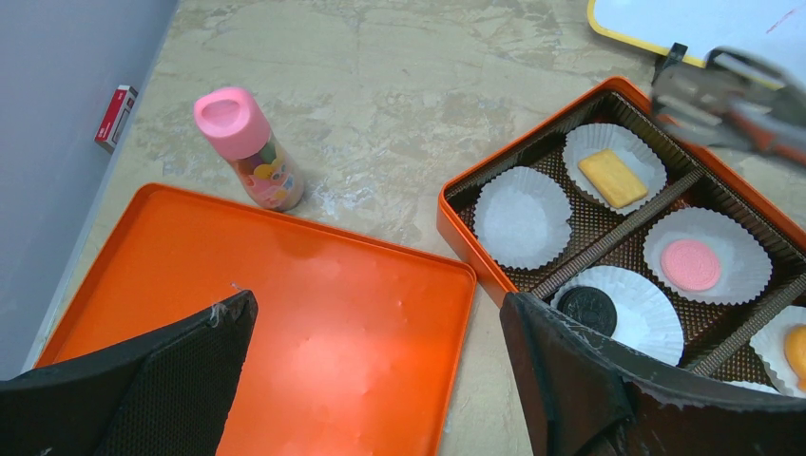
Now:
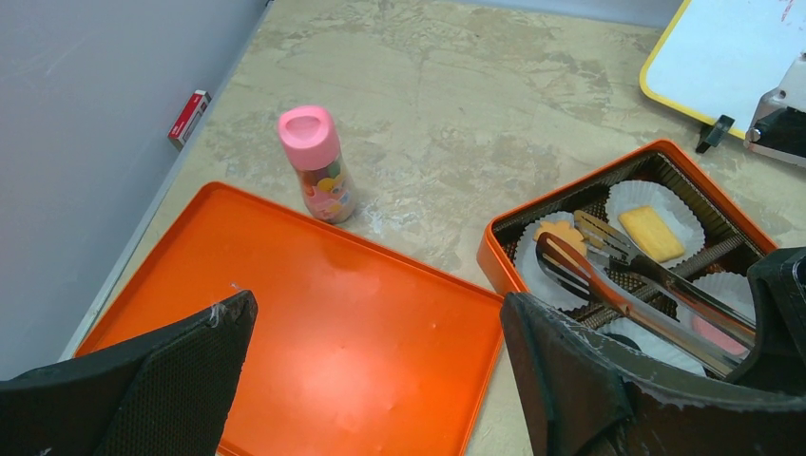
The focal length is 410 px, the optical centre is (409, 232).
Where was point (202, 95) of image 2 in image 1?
[127, 90]
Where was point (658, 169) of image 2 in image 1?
[613, 109]
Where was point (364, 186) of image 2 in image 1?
[312, 167]
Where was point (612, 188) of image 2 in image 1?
[569, 135]
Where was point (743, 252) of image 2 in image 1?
[705, 184]
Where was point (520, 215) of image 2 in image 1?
[474, 176]
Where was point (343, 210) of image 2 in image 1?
[290, 195]
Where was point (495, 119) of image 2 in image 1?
[442, 77]
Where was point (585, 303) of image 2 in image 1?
[550, 259]
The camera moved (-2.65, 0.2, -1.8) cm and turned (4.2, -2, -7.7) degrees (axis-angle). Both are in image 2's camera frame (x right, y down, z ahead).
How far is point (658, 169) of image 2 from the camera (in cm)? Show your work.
Same point in image 1: (613, 109)
Lens distortion: small
Without the rotation = (613, 109) rotated by (-4.2, 2, 7.7) degrees = (640, 168)
Parallax in x = 640 - 658 = -18 px
Pixels from centre = 640 - 409 = 231 px
Depth = (focal length * move right - pixels from centre * move ahead) / parallax = (410 * (-2.65) - 231 * (-1.8)) / (-18) = (-1086.5 - (-415.8)) / (-18) = -670.7 / (-18) = 37.3 cm
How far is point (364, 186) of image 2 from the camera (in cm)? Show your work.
Same point in image 1: (312, 167)
Lens distortion: small
Without the rotation = (312, 167) rotated by (-4.2, 2, 7.7) degrees = (335, 187)
Parallax in x = 335 - 364 = -29 px
Pixels from centre = 335 - 409 = -74 px
Depth = (focal length * move right - pixels from centre * move ahead) / parallax = (410 * (-2.65) - (-74) * (-1.8)) / (-29) = (-1086.5 - 133.2) / (-29) = -1219.7 / (-29) = 42.1 cm
